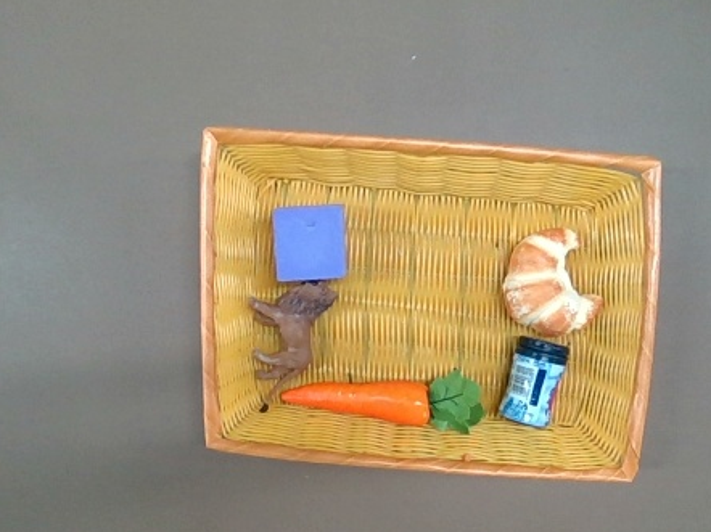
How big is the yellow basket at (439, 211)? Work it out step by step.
Real span ≈ 39.2 cm
Edge pixels: (201, 291), (655, 320)
Apparent span = √((655 − 201)² + (320 − 291)²) = 455 px
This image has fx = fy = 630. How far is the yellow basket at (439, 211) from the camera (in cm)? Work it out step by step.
Depth = focal length × real span / apparent span = 630 × 39.2 / 455 = 54.3 cm
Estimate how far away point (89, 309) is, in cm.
59.8
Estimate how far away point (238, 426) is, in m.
0.564
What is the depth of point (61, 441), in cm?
61.0
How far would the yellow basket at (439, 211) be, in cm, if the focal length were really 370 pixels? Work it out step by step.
Depth = focal length × real span / apparent span = 370 × 39.2 / 455 = 31.9 cm
